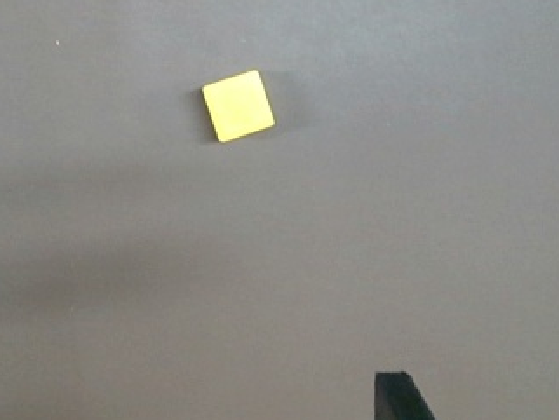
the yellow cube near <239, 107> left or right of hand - Right
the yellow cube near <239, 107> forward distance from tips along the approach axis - 43 cm
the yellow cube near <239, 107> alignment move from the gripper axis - Right 3 cm, up 4 cm
